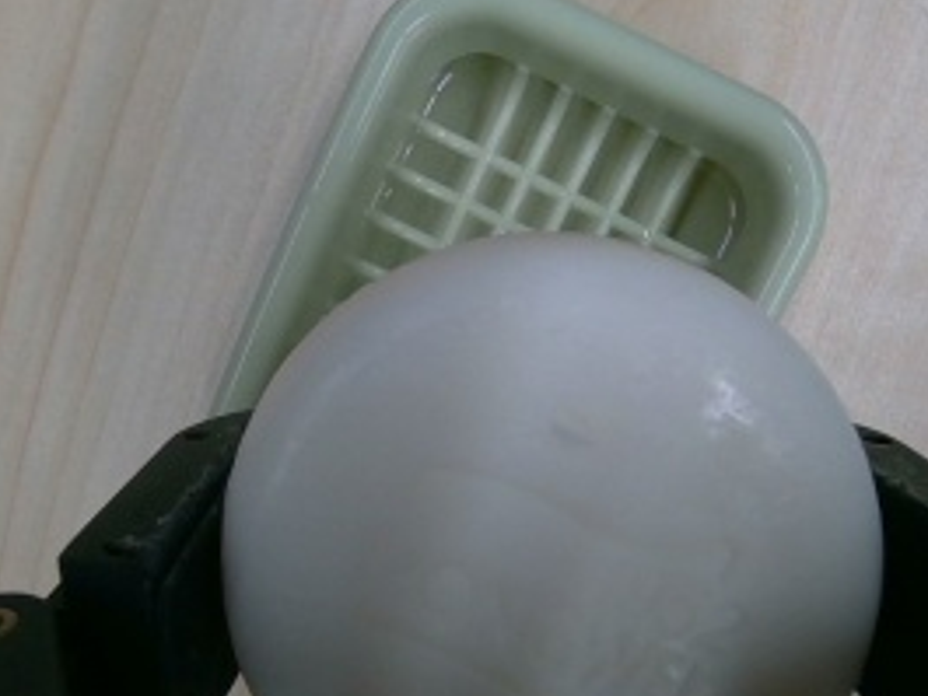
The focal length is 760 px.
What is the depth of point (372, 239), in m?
0.15
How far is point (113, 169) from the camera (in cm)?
16.8
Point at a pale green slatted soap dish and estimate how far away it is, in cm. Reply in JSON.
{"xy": [527, 124], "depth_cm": 15.3}
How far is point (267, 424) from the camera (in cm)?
7.4
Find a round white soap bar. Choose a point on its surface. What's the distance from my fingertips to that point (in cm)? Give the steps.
Where the fingertips would meet: pixel (523, 463), depth ≈ 11.4 cm
Round white soap bar: pixel (555, 529), depth ≈ 6.8 cm
Ahead = object depth - fingertip depth = 6.8 - 11.4 = -4.6 cm
Right of the fingertips ≈ -0.1 cm
Down from the fingertips ≈ 0.3 cm
Straight-line distance = sqrt(ahead^2 + right^2 + down^2) = sqrt((-4.6)^2 + (-0.1)^2 + 0.3^2) = 4.6 cm
